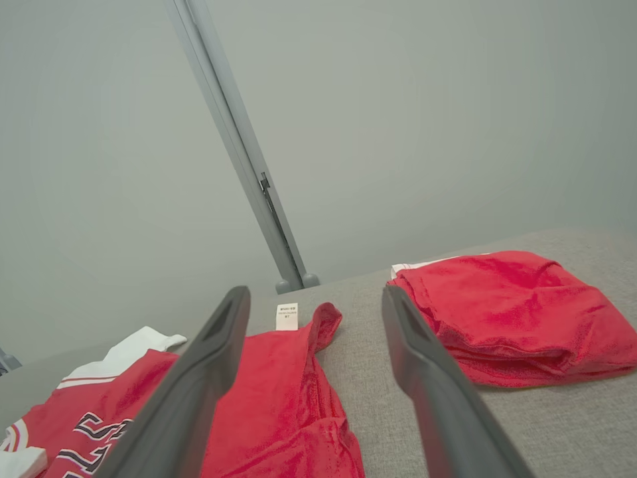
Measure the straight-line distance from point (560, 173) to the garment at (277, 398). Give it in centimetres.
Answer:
roughly 72.2cm
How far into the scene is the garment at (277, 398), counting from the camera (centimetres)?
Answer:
roughly 26.3cm
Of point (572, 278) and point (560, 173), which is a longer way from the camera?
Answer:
point (560, 173)
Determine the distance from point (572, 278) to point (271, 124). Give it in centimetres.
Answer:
roughly 58.4cm
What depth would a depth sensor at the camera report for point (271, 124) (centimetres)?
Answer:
roughly 68.8cm
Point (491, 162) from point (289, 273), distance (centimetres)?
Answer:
roughly 50.8cm
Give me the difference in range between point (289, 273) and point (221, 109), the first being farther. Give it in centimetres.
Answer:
roughly 13.6cm
